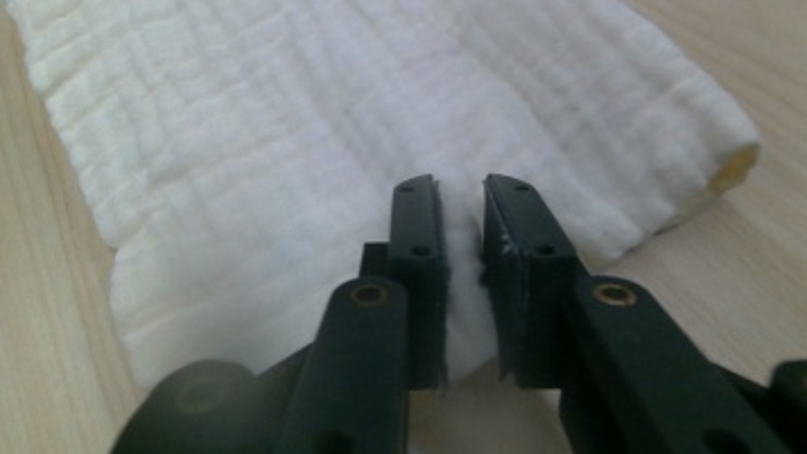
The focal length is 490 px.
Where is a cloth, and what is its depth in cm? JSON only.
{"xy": [283, 62], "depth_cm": 12.4}
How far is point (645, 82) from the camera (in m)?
0.10
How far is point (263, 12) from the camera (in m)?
0.14
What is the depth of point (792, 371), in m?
0.06
